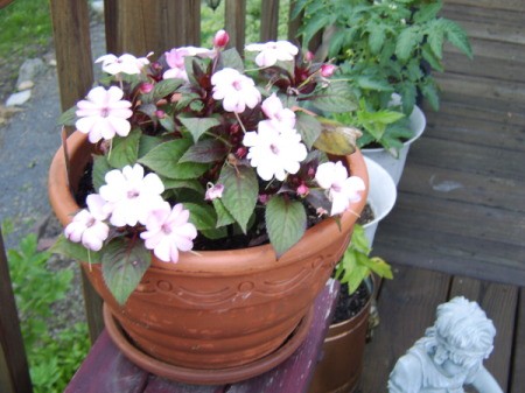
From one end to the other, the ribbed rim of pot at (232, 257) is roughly 300 mm.
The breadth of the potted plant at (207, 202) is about 349 mm.
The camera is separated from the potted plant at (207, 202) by 1184 mm.
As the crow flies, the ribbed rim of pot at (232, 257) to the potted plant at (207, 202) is 84 mm.
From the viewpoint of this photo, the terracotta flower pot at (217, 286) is 1135 mm away.
